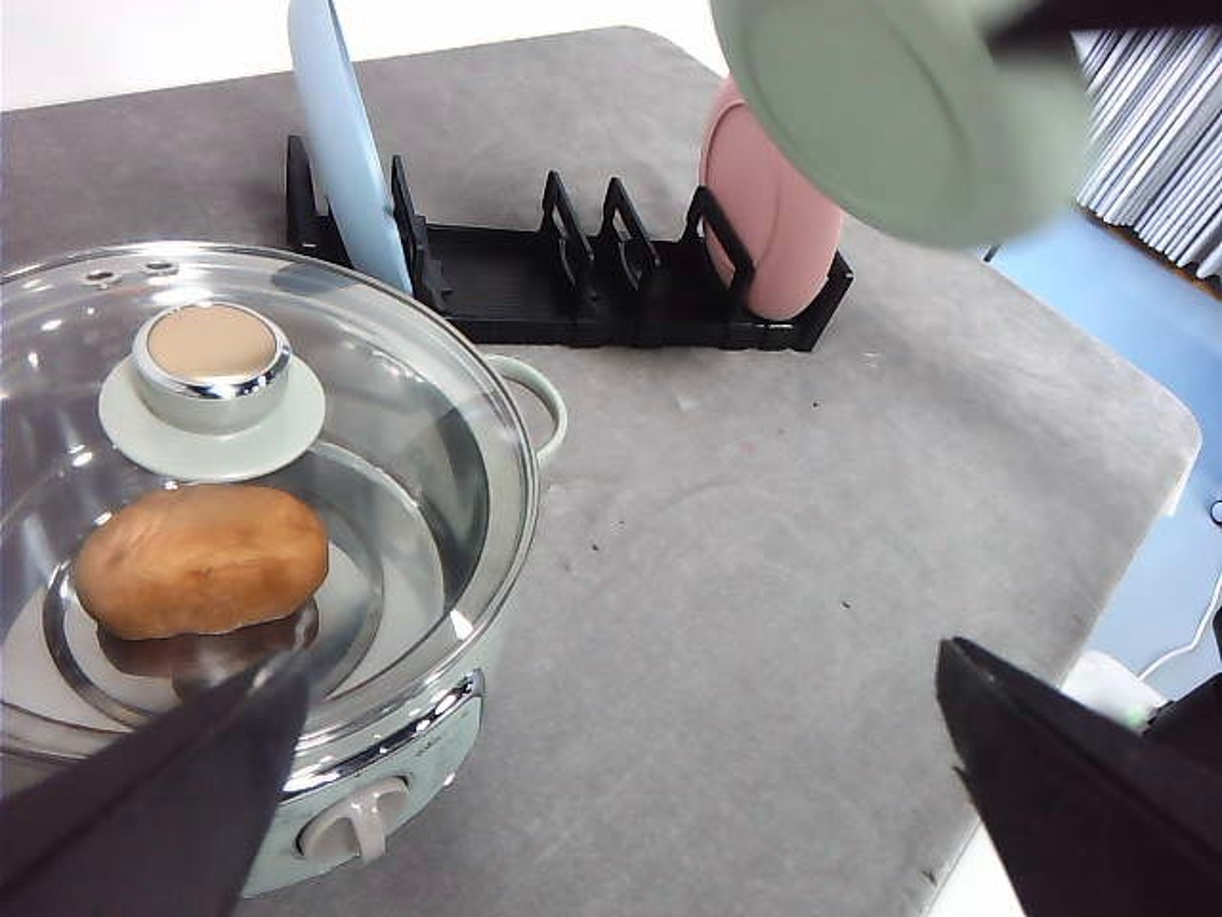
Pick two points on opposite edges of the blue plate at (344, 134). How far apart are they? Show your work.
Physical span: about 3.6 cm
Edges: (310, 158), (374, 140)
Span in pixels = sqrt((374 - 310)^2 + (158 - 140)^2) = 66 px
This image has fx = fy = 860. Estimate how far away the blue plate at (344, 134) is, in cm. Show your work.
Distance = focal length * physical span / span in pixels = 860 * 3.6 / 66 = 46.9 cm
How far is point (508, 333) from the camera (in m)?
0.625
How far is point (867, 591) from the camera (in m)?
0.566
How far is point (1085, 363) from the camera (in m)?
0.855
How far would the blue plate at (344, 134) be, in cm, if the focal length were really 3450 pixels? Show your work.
Distance = focal length * physical span / span in pixels = 3450 * 3.6 / 66 = 188.2 cm
